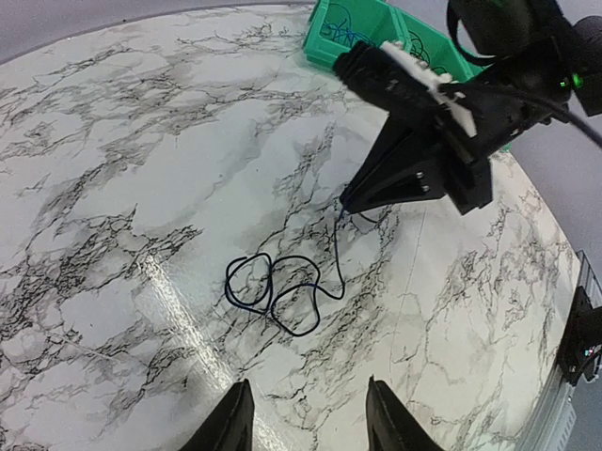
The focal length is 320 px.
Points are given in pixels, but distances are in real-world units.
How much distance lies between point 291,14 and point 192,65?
0.764 ft

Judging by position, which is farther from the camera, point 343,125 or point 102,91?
point 343,125

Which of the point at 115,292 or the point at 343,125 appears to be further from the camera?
the point at 343,125

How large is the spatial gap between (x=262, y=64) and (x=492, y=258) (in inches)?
14.74

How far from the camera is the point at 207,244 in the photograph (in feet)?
0.773

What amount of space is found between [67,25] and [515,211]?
700 millimetres

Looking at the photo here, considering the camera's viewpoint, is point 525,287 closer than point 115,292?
No

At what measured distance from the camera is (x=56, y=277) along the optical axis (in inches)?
7.09

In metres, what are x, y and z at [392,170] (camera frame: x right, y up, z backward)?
(0.058, 0.042, -0.208)

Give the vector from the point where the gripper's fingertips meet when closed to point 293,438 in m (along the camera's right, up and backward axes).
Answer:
(-0.011, -0.095, -0.102)

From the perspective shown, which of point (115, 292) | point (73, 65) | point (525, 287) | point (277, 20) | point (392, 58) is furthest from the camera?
point (277, 20)

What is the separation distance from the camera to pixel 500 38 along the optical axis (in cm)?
15.2

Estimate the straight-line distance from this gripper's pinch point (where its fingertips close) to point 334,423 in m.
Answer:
0.150

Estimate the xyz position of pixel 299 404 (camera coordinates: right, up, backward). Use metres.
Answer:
(-0.005, -0.126, -0.208)

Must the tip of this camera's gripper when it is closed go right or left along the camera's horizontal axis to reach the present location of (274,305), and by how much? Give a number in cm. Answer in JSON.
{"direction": "left", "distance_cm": 2.6}

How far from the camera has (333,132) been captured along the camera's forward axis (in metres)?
0.338

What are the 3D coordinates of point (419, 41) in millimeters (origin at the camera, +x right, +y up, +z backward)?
(194, 330, -460)

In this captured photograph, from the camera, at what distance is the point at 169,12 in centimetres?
34.6

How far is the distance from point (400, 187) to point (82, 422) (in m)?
0.284

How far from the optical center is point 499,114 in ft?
0.571

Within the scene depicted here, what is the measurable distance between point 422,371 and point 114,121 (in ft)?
1.197

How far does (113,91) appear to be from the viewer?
0.260 m

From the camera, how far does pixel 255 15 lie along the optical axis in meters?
0.402

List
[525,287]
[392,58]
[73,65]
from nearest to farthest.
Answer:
[392,58] → [73,65] → [525,287]

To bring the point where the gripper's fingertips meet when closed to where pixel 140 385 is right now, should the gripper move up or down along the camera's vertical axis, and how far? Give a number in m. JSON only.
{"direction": "down", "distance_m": 0.050}

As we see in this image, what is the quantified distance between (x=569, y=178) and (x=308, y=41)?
1.802 feet

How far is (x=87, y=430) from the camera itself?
14.7cm
